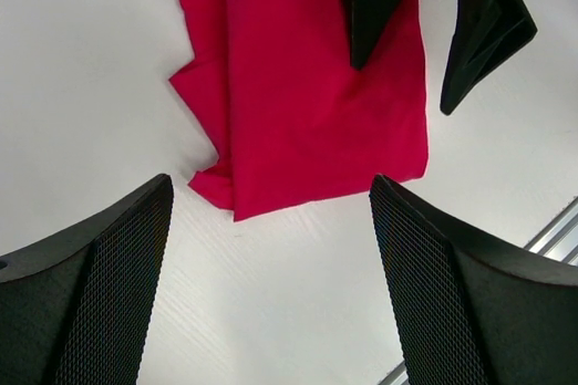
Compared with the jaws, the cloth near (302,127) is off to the right.
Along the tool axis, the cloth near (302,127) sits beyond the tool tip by 6.1 in.
